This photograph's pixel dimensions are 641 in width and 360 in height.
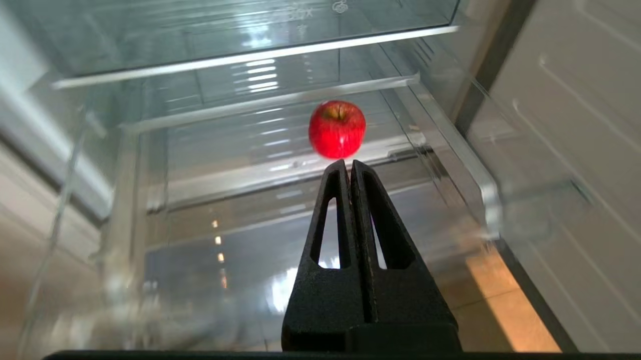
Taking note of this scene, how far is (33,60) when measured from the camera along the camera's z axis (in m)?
0.327

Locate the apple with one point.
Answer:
(336, 128)
